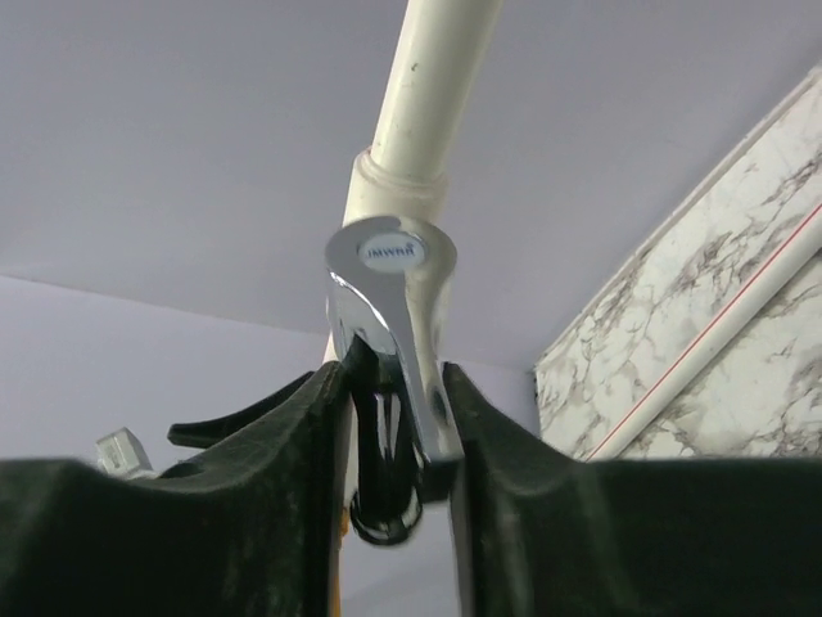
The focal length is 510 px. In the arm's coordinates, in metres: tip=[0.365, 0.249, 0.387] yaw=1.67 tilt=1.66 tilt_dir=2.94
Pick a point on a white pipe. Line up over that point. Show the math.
White pipe: pixel (803, 243)
Where the gripper would land: right of the picture
Gap right in the picture ≈ 0.017 m, ignoring height (the point only appears left of the landing spot because of the viewpoint)
Gap up in the picture ≈ 0.281 m
Picture right, in the arm's axes = (cos(yaw), sin(yaw)) = (cos(1.67), sin(1.67)) = (-0.099, 0.995)
Picture up, in the arm's axes = (-sin(yaw), cos(yaw)) = (-0.995, -0.099)
Move = gap right * picture right + gap up * picture up = 0.017 * (-0.099, 0.995) + 0.281 * (-0.995, -0.099) = (-0.281, -0.011) m
Goal = tip + move = (0.365, 0.249) + (-0.281, -0.011) = (0.084, 0.238) m
Distance to move = sqrt((-0.281)^2 + (-0.011)^2) = 0.281 m
Lined up to begin with (within 0.02 m)? 0.281 >= 0.02, so no
